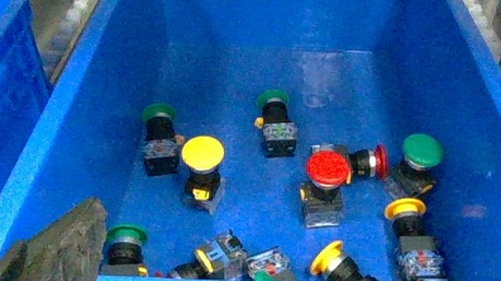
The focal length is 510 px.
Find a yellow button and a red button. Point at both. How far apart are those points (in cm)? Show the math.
Yellow button: at (203, 152), depth ≈ 47.5 cm
Red button: at (327, 166), depth ≈ 46.7 cm
Difference in the image plane ≈ 11.6 cm
Depth difference = 47.5 − 46.7 = 0.8 cm
Distance = √(difference in the image plane² + depth difference²) = √(11.6² + 0.8²) = 11.6 cm
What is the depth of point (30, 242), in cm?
8.7
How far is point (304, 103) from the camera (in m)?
0.633
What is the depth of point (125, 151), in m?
0.513
